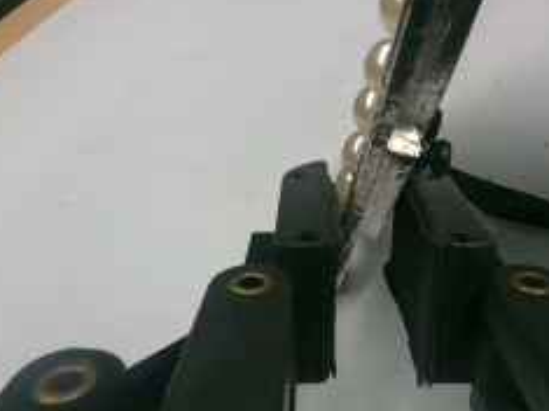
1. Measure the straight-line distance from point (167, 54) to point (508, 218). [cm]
20.2 centimetres
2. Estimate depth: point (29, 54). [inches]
13.0 inches
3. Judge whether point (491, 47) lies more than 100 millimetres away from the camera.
yes
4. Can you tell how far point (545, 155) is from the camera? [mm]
168 millimetres
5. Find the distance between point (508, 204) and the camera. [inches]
6.3 inches
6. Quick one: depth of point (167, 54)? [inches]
11.2 inches
